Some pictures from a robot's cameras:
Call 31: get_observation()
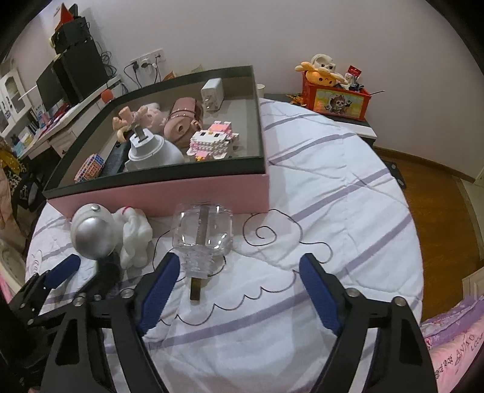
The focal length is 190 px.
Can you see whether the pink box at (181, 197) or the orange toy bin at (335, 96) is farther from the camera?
Of the pink box at (181, 197) and the orange toy bin at (335, 96), the more distant from the viewpoint is the orange toy bin.
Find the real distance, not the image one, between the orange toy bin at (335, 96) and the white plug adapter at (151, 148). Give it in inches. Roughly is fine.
The orange toy bin at (335, 96) and the white plug adapter at (151, 148) sit about 34 inches from each other.
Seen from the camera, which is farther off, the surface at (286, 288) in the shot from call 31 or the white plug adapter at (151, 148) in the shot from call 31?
Comparing the white plug adapter at (151, 148) in the shot from call 31 and the surface at (286, 288) in the shot from call 31, the more distant object is the white plug adapter at (151, 148) in the shot from call 31.
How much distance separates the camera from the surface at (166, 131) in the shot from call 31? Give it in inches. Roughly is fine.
The estimated depth of the surface at (166, 131) in the shot from call 31 from the camera is 7 inches.
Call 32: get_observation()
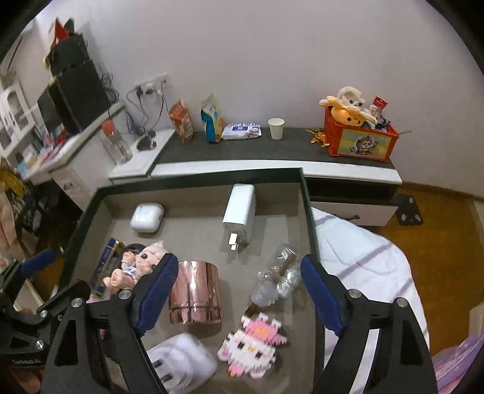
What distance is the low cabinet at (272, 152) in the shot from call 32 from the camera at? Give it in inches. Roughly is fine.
The camera sees the low cabinet at (272, 152) in the shot from call 32 at a depth of 31 inches.
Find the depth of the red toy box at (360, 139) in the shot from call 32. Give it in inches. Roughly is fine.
The photo places the red toy box at (360, 139) in the shot from call 32 at a depth of 25 inches.
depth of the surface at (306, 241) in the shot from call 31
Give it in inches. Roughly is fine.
The distance between the camera and the surface at (306, 241) in the shot from call 31 comes out to 5 inches.
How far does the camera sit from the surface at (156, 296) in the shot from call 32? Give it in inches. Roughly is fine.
Measured from the camera, the surface at (156, 296) in the shot from call 32 is 3 inches away.
